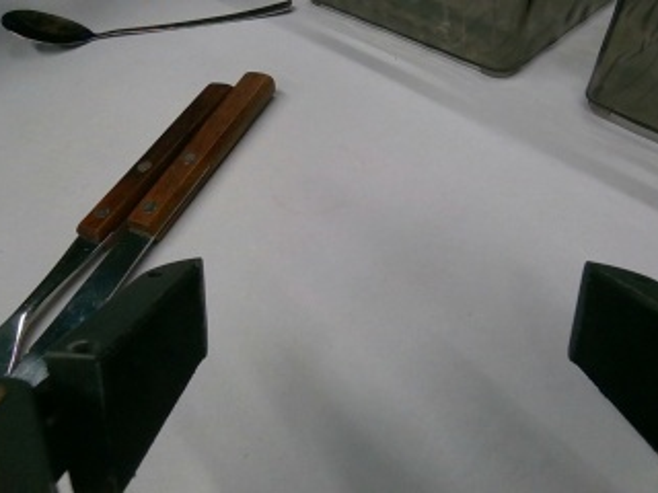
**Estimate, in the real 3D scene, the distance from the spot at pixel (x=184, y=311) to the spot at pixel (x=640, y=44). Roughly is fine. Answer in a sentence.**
Measured in 3D, the distance from the spot at pixel (x=184, y=311) to the spot at pixel (x=640, y=44) is 17cm.

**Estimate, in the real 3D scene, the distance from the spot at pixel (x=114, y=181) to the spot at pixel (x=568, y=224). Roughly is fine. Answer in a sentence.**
Measured in 3D, the distance from the spot at pixel (x=114, y=181) to the spot at pixel (x=568, y=224) is 19cm.

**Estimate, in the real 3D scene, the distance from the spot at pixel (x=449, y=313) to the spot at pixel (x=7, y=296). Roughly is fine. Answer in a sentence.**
Measured in 3D, the distance from the spot at pixel (x=449, y=313) to the spot at pixel (x=7, y=296) is 16cm.

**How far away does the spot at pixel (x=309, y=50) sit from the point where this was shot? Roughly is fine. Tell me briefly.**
The spot at pixel (x=309, y=50) sits 24cm from the camera.

